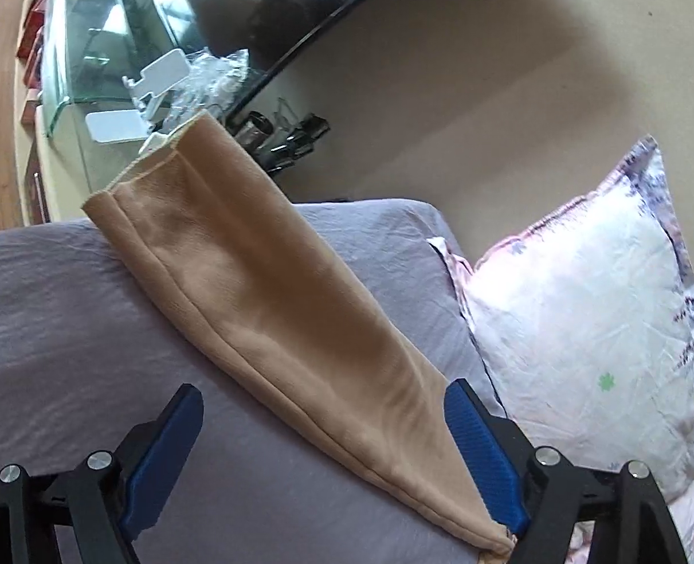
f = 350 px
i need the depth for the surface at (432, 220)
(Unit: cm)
47.9 cm

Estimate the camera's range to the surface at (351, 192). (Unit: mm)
635 mm

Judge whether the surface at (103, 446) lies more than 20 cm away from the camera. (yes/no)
no

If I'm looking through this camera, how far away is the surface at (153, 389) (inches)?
4.1 in

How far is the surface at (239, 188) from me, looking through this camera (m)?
0.136 m

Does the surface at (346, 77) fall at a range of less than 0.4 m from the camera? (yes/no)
no

